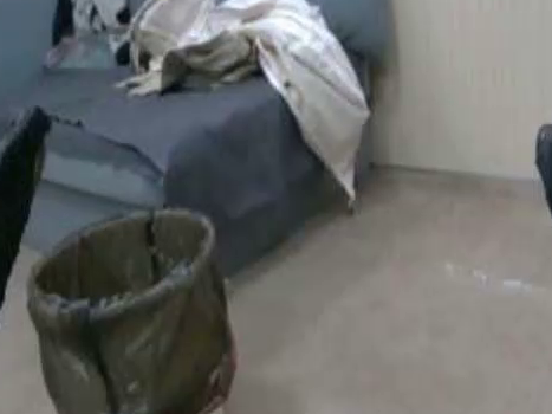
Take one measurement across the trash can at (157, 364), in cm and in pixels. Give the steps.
Real size ≈ 22.4 cm
Edge pixels: (45, 385), (233, 350)
Size in the image = √((233 - 45)² + (385 - 350)²) = 191 px
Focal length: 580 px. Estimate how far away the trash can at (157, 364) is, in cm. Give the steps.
Distance from the camera = focal length · real size / size in the image = 580 · 22.4 / 191 = 68.0 cm
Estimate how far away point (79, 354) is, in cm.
63.8
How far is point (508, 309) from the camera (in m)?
0.99
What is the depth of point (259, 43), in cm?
136.9
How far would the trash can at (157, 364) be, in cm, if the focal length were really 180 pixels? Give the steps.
Distance from the camera = focal length · real size / size in the image = 180 · 22.4 / 191 = 21.1 cm
